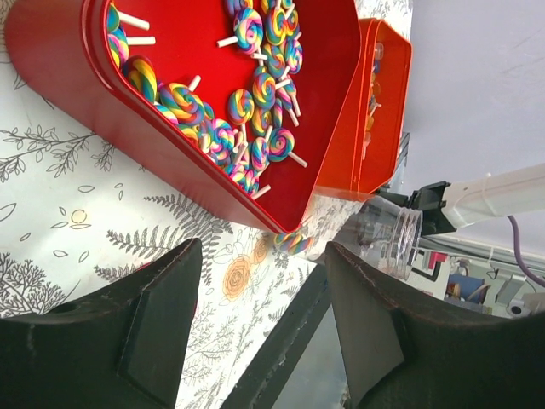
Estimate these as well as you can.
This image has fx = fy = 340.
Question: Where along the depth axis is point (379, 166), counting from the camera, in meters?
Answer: Around 0.505 meters.

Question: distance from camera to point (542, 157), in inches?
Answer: Around 27.8 inches.

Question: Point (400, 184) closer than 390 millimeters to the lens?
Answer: Nope.

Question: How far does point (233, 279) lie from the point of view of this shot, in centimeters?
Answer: Around 29.3 centimeters.

